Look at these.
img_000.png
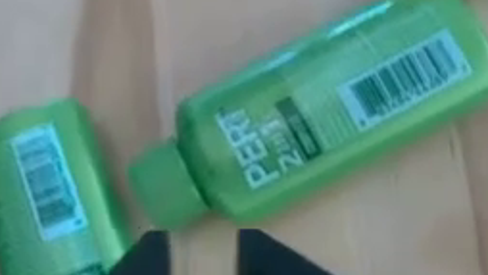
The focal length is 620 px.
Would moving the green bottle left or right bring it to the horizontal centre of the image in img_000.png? left
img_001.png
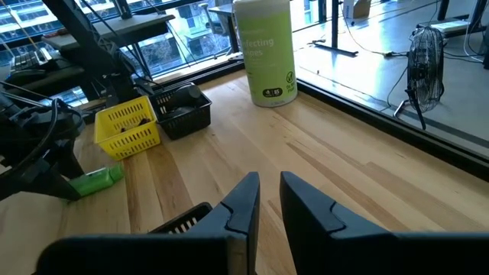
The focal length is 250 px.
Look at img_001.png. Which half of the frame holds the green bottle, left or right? left
